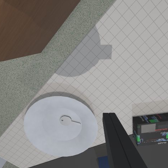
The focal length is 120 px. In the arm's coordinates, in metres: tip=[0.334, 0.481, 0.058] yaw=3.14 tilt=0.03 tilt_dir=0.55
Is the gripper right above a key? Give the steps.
Key: pixel (67, 121)
Going straight down, the gripper lands at: (97, 78)
Error right in the image ≈ -0.063 m
Error up in the image ≈ -0.095 m
Image right, in the arm's axes = (cos(yaw), sin(yaw)) = (cos(3.14), sin(3.14)) = (-1.000, 0.002)
Image up, in the arm's axes = (-sin(yaw), cos(yaw)) = (-0.002, -1.000)
Move = error right × image right + error up × image up = -0.063 × (-1.000, 0.002) + (-0.095) × (-0.002, -1.000) = (0.063, 0.095) m
Goal = tip + move = (0.334, 0.481) + (0.063, 0.095) = (0.397, 0.576) m
Length of the move = √(0.063² + 0.095²) = 0.114 m
Lined up (within 0.02 m)? 0.114 ≥ 0.02, so no
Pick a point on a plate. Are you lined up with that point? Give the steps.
Plate: pixel (57, 134)
Going straight down, the gripper lands at: (97, 78)
Error right in the image ≈ -0.090 m
Error up in the image ≈ -0.133 m
Image right, in the arm's axes = (cos(yaw), sin(yaw)) = (cos(3.14), sin(3.14)) = (-1.000, 0.002)
Image up, in the arm's axes = (-sin(yaw), cos(yaw)) = (-0.002, -1.000)
Move = error right × image right + error up × image up = -0.090 × (-1.000, 0.002) + (-0.133) × (-0.002, -1.000) = (0.090, 0.133) m
Goal = tip + move = (0.334, 0.481) + (0.090, 0.133) = (0.424, 0.614) m
Length of the move = √(0.090² + 0.133²) = 0.161 m
Lined up (within 0.02 m)? 0.161 ≥ 0.02, so no
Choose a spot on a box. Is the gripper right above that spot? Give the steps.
Box: pixel (156, 128)
Going straight down, the gripper lands at: (97, 78)
Error right in the image ≈ 0.119 m
Error up in the image ≈ -0.099 m
Image right, in the arm's axes = (cos(yaw), sin(yaw)) = (cos(3.14), sin(3.14)) = (-1.000, 0.002)
Image up, in the arm's axes = (-sin(yaw), cos(yaw)) = (-0.002, -1.000)
Move = error right × image right + error up × image up = 0.119 × (-1.000, 0.002) + (-0.099) × (-0.002, -1.000) = (-0.119, 0.099) m
Goal = tip + move = (0.334, 0.481) + (-0.119, 0.099) = (0.215, 0.580) m
Length of the move = √((-0.119)² + 0.099²) = 0.155 m
Lined up (within 0.02 m)? 0.155 ≥ 0.02, so no
